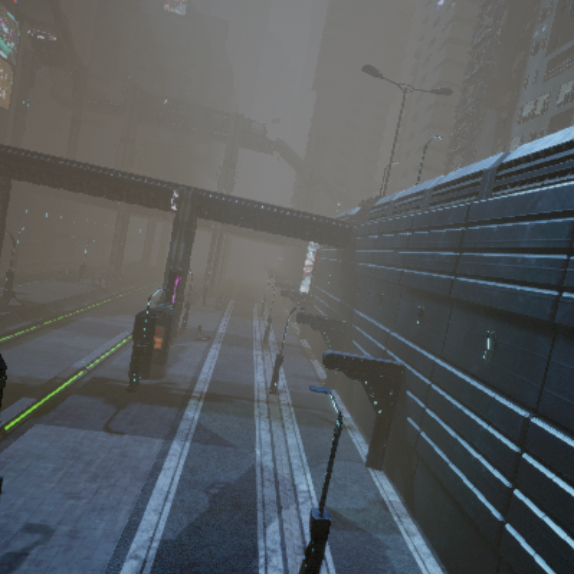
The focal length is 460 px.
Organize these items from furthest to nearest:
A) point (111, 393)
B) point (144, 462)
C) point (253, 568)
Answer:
point (111, 393) > point (144, 462) > point (253, 568)

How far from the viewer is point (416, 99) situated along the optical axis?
7489cm

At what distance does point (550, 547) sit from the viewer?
938 cm

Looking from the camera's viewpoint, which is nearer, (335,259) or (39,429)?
(39,429)

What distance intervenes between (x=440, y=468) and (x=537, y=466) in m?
4.98

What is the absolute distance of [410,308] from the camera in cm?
2107

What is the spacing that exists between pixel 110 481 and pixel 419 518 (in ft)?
35.9

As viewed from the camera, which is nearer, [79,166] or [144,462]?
[144,462]

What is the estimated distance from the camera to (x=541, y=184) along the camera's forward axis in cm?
1305

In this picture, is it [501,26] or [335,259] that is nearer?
[335,259]

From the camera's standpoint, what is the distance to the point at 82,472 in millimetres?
16330

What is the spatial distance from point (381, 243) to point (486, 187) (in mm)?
11056

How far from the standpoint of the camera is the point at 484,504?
39.6ft

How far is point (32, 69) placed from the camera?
72580 mm

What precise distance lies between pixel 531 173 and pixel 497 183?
2025mm

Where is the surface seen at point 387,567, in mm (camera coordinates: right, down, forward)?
(3110, 8543, 13487)

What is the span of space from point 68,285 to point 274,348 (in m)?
29.0

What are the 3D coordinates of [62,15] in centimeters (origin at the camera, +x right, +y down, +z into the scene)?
(-2949, -3622, 6609)

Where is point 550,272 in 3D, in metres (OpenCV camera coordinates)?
(6.78, -0.36, 11.20)

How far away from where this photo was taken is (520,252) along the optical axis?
1308 cm

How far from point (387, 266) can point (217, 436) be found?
12.9 metres

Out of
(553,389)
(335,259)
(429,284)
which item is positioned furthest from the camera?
(335,259)

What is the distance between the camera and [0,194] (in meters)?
37.5
